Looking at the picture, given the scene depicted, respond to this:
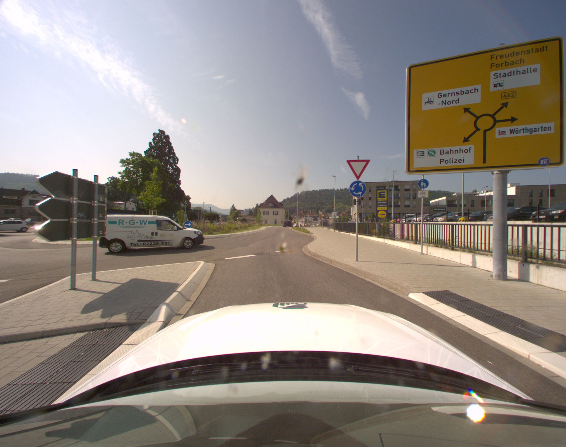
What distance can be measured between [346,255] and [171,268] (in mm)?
6248

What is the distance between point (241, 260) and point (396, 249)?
7.38 m

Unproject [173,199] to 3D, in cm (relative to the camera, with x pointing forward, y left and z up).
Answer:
(6433, 3438, 687)

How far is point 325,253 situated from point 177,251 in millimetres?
7326

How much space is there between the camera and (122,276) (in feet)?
17.3

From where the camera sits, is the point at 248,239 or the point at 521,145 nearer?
the point at 521,145

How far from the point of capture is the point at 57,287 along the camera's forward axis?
4518mm

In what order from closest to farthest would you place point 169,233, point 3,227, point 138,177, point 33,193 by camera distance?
point 169,233 → point 3,227 → point 138,177 → point 33,193

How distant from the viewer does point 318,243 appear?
43.8ft

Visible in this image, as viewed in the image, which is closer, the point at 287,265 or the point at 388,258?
the point at 287,265

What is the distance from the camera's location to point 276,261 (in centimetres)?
790

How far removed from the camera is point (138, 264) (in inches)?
300

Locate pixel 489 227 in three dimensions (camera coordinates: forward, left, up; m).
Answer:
(15.97, -15.31, -0.40)

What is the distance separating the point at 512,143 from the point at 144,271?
9.74 meters

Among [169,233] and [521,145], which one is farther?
[169,233]

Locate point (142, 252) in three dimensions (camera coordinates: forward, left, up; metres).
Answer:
(10.21, 6.98, -1.42)

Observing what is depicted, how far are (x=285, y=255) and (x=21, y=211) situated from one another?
10636 cm

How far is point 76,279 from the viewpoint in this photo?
5.10 meters

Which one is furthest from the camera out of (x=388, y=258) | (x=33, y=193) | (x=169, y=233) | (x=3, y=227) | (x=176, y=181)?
(x=33, y=193)

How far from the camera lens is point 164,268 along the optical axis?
6157mm

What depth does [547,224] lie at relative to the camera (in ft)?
40.4

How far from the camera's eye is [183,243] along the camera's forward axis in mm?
11395

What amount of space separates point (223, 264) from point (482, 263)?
7990 millimetres
